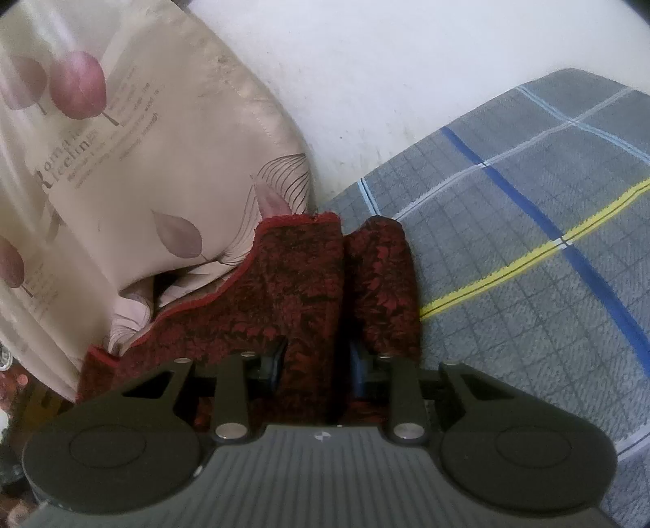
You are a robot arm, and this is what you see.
depth excess of the surface at (187, 108) over the grey plaid blanket located at (528, 244) = 166 millimetres
farther of the surface at (272, 181) and the surface at (523, 200) = the surface at (272, 181)
the cream printed pillow located at (121, 162) depth (from camera) = 328 millimetres
